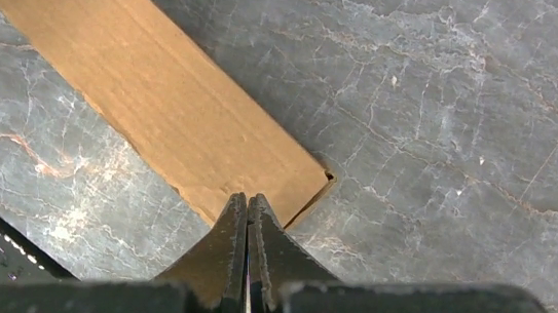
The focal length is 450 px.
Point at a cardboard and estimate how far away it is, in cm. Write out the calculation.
Location: (198, 129)
Edges: (107, 119), (188, 38)
Size in pixels = √((188 − 107)² + (119 − 38)²) = 115 px
Real size ≈ 4.8 cm
Distance from the camera = focal length × real size ÷ size in pixels = 450 × 4.8 ÷ 115 = 18.8 cm
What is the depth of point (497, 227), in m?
0.273
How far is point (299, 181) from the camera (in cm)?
18.3
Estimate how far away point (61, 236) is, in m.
0.290
